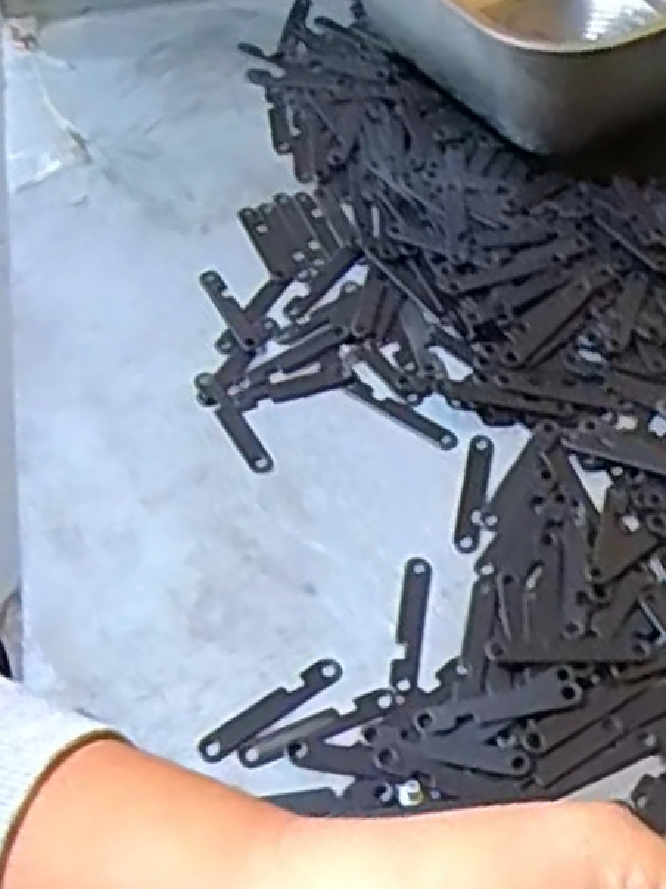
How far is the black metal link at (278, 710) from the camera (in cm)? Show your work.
Edge pixels: (202, 757), (337, 662)
Physical span ~ 5.2 cm
Span in the image = sqrt((337 - 202)**2 + (757 - 662)**2) = 165 px
Focal length ~ 1170 px
Distance from the camera = focal length * physical span / span in the image = 1170 * 5.2 / 165 = 36.9 cm
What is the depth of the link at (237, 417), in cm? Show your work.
Edge pixels: (199, 375), (270, 471)
Physical span ~ 4.4 cm
Span in the image = sqrt((270 - 199)**2 + (471 - 375)**2) = 119 px
Distance from the camera = focal length * physical span / span in the image = 1170 * 4.4 / 119 = 43.3 cm
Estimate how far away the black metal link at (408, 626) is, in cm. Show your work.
Edge pixels: (419, 557), (401, 694)
Physical span ~ 4.5 cm
Span in the image = sqrt((419 - 401)**2 + (694 - 557)**2) = 138 px
Distance from the camera = focal length * physical span / span in the image = 1170 * 4.5 / 138 = 38.2 cm
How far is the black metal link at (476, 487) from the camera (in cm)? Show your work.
Edge pixels: (484, 436), (463, 553)
Physical span ~ 4.2 cm
Span in the image = sqrt((484 - 463)**2 + (553 - 436)**2) = 119 px
Distance from the camera = focal length * physical span / span in the image = 1170 * 4.2 / 119 = 41.3 cm
